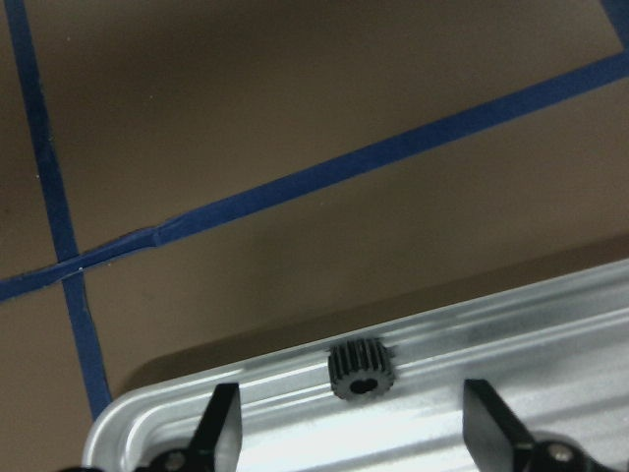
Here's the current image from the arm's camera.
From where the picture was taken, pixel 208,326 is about 7 in away.
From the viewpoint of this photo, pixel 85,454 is 6 in away.
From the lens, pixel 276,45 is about 8 in away.
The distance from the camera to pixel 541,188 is 7 in.
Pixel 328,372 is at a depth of 7 in.
